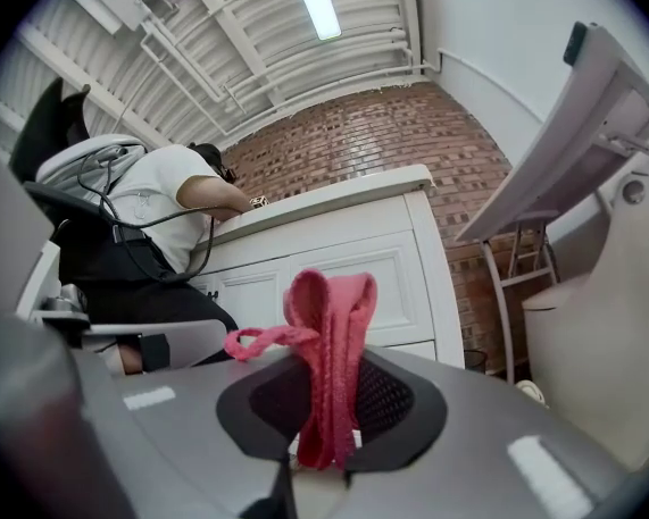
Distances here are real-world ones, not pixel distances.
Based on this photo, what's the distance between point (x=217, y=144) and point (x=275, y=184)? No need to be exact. about 65 inches
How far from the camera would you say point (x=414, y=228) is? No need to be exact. about 13 inches
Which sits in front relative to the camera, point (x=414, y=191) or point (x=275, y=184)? point (x=414, y=191)
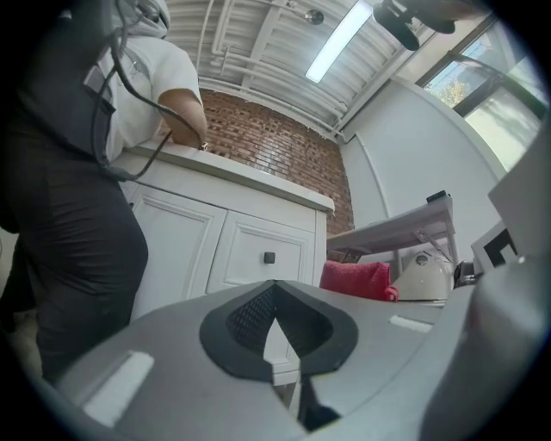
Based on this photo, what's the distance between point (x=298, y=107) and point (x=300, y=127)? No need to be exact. about 19 inches
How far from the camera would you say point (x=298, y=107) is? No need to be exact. about 64 inches
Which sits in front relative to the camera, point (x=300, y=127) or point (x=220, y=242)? point (x=220, y=242)
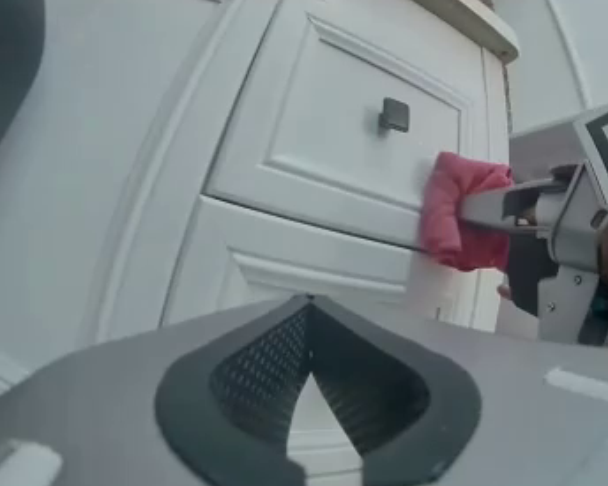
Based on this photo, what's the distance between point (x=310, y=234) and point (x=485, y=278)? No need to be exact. about 8 inches
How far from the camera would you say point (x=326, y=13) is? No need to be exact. about 8 inches
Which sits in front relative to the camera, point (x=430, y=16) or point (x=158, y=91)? point (x=158, y=91)
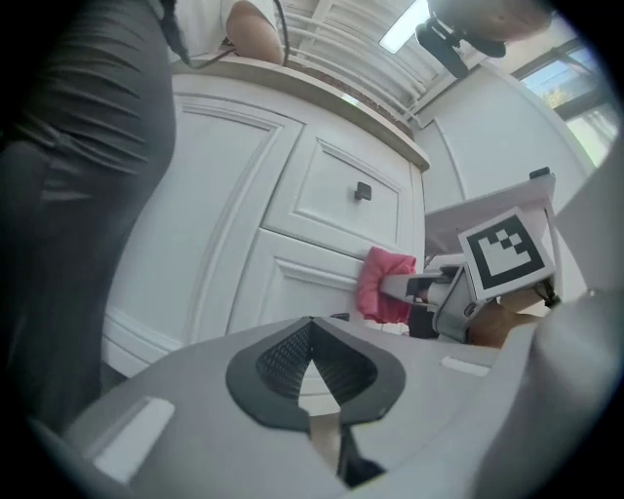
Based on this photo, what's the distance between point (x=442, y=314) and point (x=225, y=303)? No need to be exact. about 8 inches
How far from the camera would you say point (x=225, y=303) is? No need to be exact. about 6 inches
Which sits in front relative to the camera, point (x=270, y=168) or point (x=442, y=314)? point (x=442, y=314)
